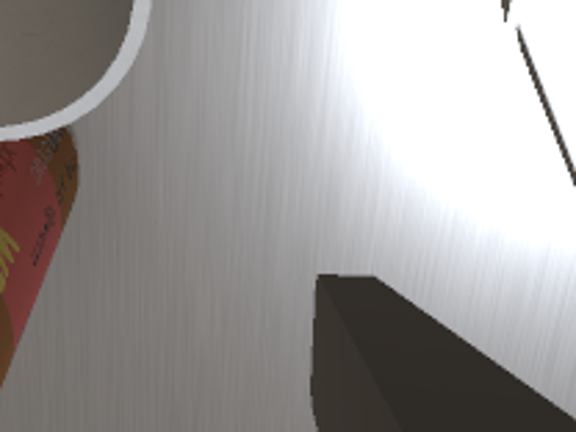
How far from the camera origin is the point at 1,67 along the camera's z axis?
0.231 meters

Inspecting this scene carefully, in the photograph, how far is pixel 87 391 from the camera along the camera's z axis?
37.9cm

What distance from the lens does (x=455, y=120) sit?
313 millimetres

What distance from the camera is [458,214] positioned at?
1.082 ft

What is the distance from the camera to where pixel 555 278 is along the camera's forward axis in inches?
13.38

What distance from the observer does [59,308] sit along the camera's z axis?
1.182 feet
